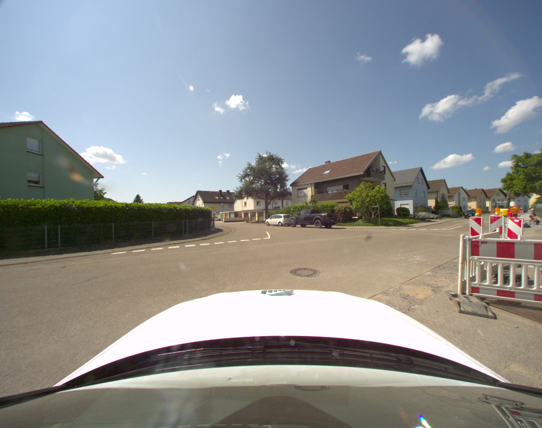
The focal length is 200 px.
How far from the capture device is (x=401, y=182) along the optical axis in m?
41.4

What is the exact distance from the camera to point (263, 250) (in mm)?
8028

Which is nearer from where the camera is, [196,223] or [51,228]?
[51,228]

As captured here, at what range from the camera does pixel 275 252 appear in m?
7.40

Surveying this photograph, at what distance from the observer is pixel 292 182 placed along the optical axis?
38100mm

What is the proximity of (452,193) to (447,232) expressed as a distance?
76.0 m

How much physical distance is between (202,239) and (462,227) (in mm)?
21065

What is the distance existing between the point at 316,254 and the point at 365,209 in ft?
62.1

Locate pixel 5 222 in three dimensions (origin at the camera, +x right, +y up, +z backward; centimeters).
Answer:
(-1193, -44, -899)

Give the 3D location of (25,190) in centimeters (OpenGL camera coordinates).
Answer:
(-1970, 177, -1602)

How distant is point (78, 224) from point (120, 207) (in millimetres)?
2064

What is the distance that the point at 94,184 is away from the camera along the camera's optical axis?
22.4 m

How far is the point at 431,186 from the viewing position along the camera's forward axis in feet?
154

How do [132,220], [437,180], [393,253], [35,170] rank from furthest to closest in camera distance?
[437,180]
[35,170]
[132,220]
[393,253]

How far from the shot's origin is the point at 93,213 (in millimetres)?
11045

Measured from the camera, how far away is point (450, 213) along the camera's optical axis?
44623 millimetres

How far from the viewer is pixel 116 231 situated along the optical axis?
11903mm

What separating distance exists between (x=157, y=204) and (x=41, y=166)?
41.5 feet

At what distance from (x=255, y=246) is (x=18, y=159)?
20709 mm

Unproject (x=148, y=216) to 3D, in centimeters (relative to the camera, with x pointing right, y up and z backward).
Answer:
(-832, -22, -1332)

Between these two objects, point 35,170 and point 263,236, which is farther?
point 35,170

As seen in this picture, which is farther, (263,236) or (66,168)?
(66,168)

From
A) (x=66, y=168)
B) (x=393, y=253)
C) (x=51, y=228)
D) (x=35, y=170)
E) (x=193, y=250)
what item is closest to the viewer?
(x=393, y=253)
